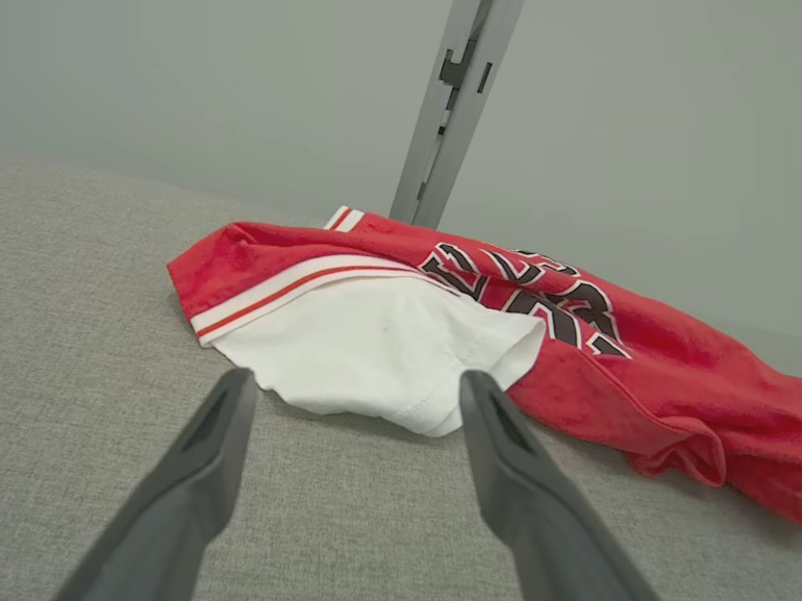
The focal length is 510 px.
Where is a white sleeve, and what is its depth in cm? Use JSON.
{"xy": [383, 349], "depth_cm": 24.4}
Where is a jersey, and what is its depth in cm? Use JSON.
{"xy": [612, 386], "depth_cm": 24.3}
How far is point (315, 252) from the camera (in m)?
0.266
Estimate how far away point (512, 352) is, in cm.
24.6
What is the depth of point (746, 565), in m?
0.230
